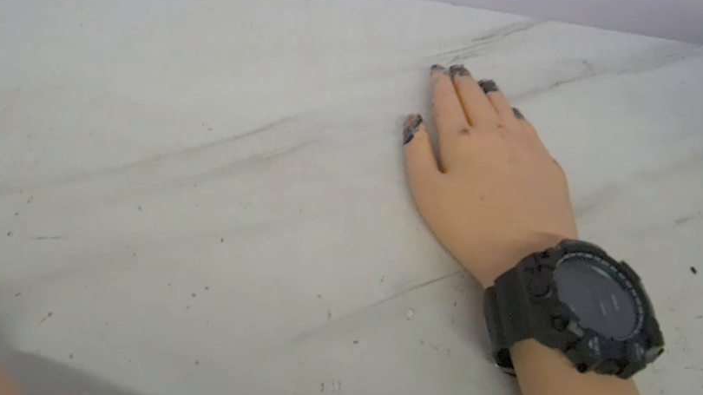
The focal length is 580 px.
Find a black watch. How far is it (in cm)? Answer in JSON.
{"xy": [576, 311], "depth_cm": 23.5}
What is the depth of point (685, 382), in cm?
28.7
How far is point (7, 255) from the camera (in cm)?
30.2
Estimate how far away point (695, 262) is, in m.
0.335
